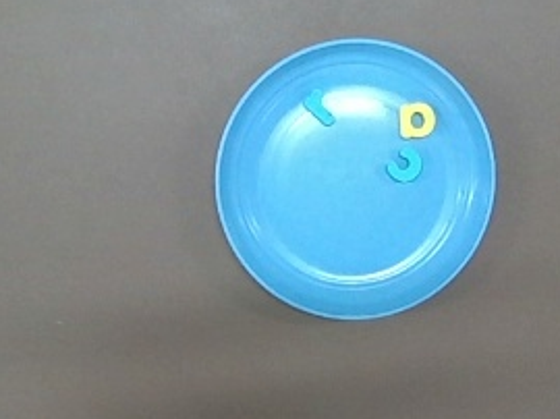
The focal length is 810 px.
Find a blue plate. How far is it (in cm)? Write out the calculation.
Pixel: (332, 239)
Endpoints: (216, 180), (496, 180)
Size in the image = 496 - 216 = 280 px
Real size ≈ 19.8 cm
Distance from the camera = focal length · real size / size in the image = 810 · 19.8 / 280 = 57.3 cm
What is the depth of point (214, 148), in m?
0.584
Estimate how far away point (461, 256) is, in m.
0.579
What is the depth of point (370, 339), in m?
0.612
